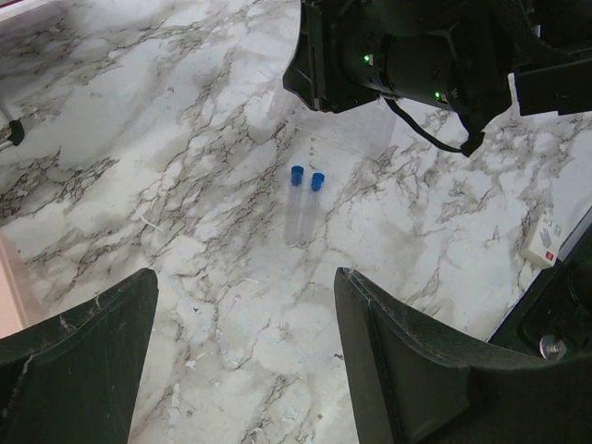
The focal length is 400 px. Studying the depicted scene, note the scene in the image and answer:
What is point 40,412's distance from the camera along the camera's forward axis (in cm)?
6.6

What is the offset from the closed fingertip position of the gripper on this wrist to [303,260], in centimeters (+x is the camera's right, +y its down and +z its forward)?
(2.5, 1.7, 24.4)

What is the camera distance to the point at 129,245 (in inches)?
14.07

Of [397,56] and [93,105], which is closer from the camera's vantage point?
[397,56]

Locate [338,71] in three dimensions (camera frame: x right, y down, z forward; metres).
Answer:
(0.031, -0.112, 0.303)

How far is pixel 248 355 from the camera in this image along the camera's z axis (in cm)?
34.6

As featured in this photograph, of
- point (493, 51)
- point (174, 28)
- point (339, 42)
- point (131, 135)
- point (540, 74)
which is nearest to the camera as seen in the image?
point (540, 74)

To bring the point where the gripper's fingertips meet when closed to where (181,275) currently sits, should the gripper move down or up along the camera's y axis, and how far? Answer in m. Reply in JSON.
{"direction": "down", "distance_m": 0.028}

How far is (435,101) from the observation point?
244mm

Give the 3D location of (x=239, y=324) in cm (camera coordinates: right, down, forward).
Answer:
(-5.1, 9.1, 35.4)

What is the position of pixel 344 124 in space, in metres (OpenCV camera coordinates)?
(0.055, -0.112, 0.468)

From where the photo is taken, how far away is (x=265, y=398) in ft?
1.10

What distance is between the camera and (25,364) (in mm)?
62

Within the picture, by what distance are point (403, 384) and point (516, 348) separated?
0.39 metres

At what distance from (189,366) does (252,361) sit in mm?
55

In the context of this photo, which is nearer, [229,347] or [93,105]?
[229,347]

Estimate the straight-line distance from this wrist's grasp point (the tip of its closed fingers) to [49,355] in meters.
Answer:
0.08

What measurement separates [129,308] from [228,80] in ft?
1.29

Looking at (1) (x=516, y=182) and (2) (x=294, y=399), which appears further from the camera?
(1) (x=516, y=182)

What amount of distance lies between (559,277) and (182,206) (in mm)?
402

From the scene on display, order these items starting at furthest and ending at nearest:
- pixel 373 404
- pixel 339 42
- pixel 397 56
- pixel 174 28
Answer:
1. pixel 174 28
2. pixel 339 42
3. pixel 397 56
4. pixel 373 404

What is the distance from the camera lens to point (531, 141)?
0.53 m

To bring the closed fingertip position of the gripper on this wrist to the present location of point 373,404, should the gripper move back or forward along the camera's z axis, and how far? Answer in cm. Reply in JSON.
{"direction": "back", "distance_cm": 4.6}

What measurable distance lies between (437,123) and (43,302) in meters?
0.47

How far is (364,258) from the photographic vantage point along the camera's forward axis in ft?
1.34

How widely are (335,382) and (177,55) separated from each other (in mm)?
388

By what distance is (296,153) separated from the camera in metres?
0.44
